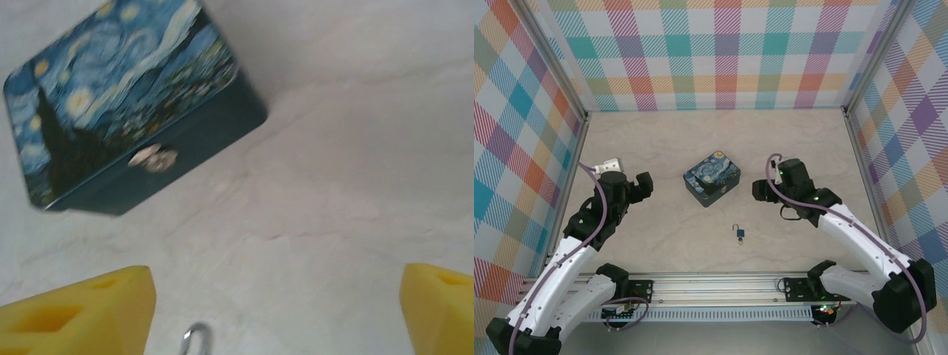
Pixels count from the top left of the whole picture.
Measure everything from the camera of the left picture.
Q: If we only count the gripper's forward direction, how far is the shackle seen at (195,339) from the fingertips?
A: ~0.094 m
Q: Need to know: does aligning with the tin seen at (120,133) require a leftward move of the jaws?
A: Yes
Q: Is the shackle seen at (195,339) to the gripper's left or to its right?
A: Left
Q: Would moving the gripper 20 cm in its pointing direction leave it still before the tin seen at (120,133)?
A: No
